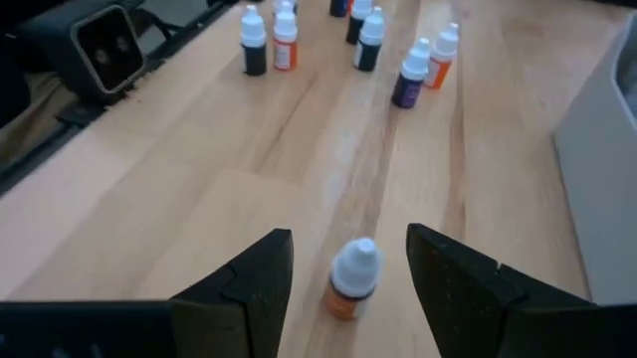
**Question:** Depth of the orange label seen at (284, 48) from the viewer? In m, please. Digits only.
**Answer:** 0.245

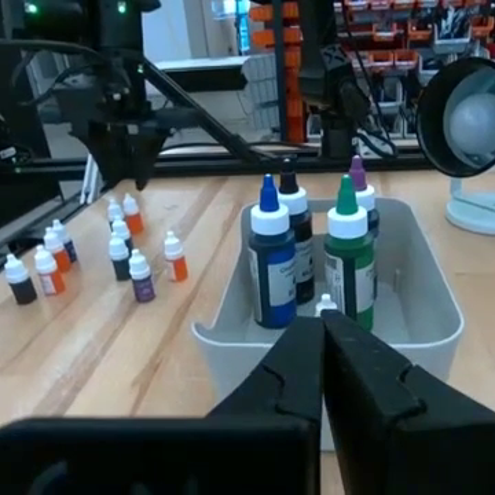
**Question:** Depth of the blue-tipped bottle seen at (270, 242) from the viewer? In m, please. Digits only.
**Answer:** 0.313

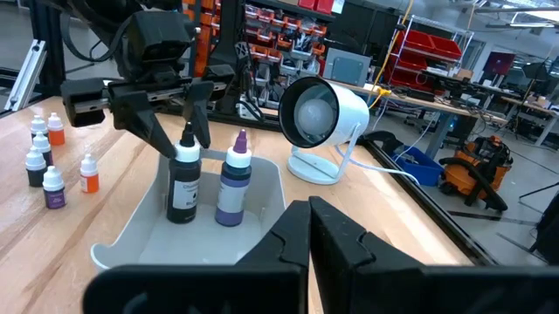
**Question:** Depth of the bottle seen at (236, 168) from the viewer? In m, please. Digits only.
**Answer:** 0.311

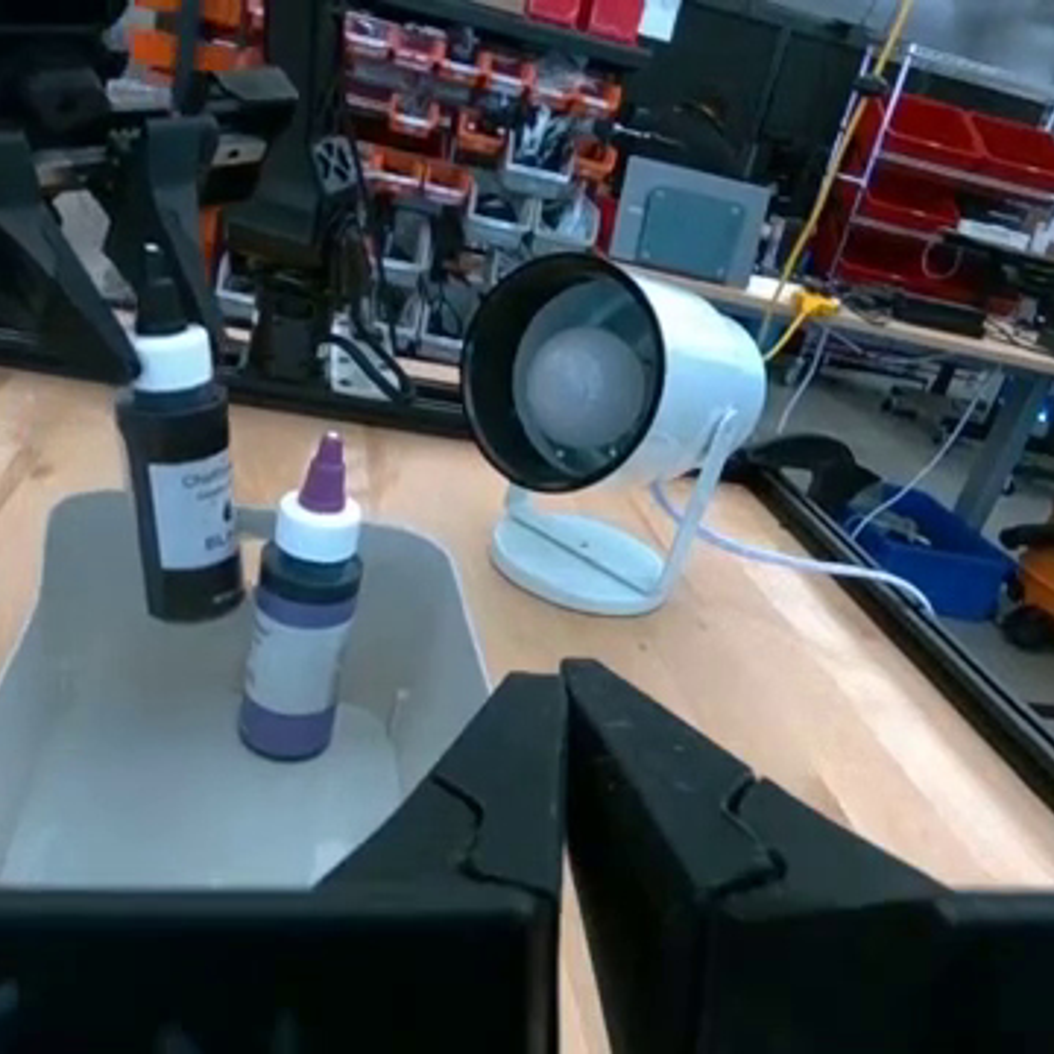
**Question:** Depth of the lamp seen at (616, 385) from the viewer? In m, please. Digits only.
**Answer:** 0.451

